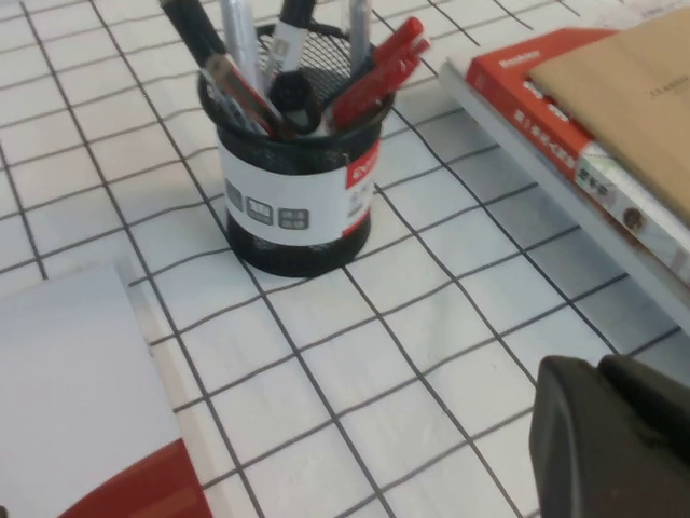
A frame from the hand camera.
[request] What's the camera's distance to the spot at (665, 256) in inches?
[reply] 12.4 in, roughly.
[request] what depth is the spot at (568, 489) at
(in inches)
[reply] About 2.9 in from the camera.
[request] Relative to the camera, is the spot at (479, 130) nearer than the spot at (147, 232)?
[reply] no
